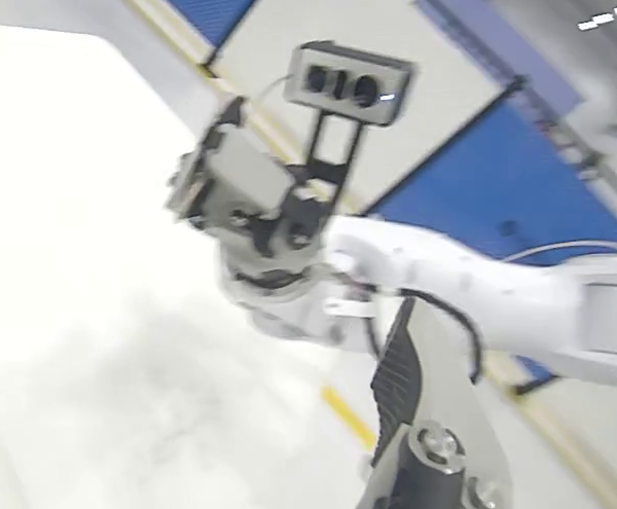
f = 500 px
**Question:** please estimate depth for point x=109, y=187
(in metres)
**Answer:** Roughly 0.513 metres.

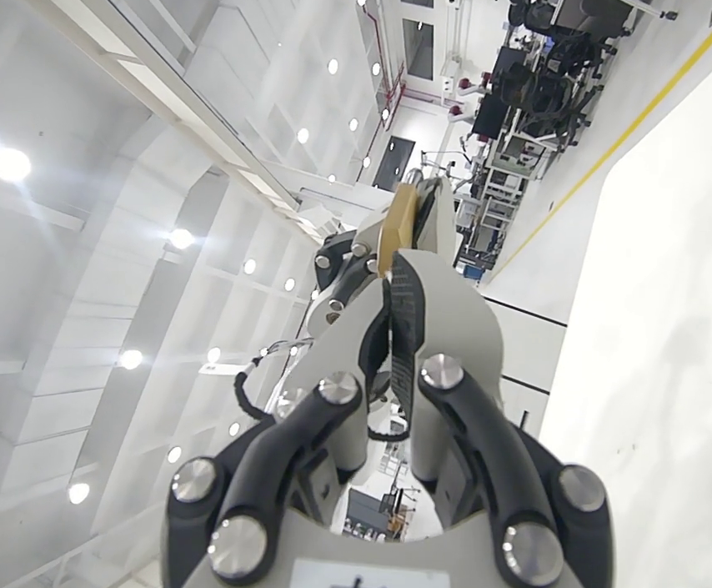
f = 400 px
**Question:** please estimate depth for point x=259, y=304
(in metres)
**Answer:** Roughly 5.975 metres.

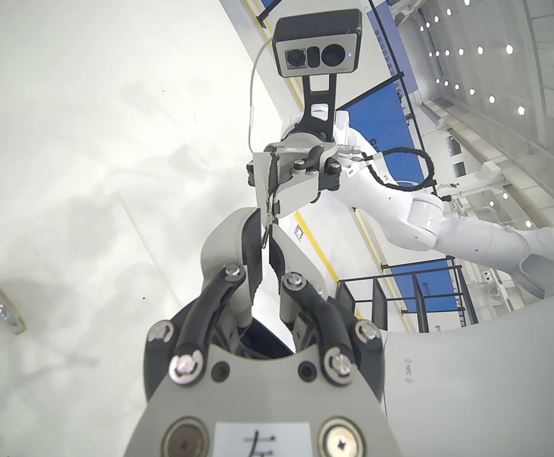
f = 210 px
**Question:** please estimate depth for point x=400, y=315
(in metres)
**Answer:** Roughly 4.426 metres.

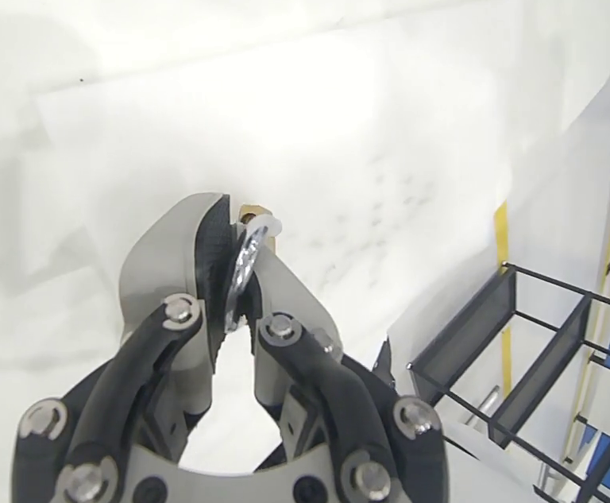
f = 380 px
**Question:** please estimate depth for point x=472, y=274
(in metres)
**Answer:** Roughly 2.140 metres.

